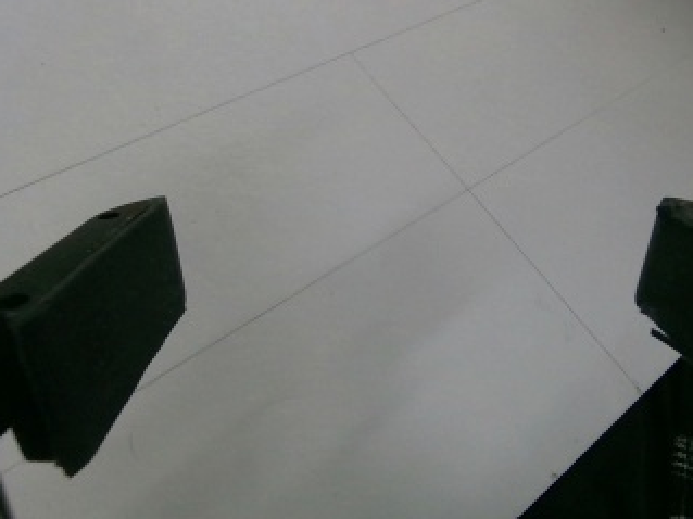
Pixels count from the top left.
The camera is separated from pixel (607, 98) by 9 in.
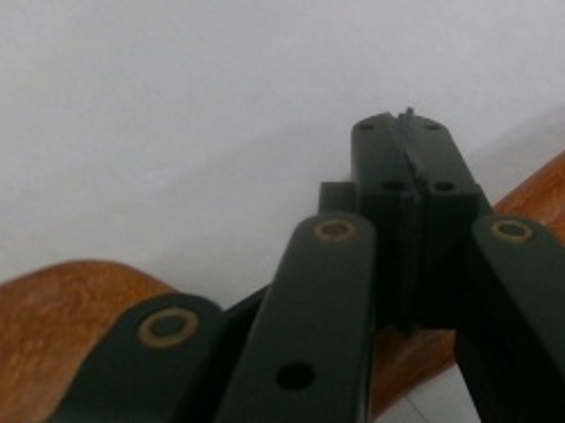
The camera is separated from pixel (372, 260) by 3 in.
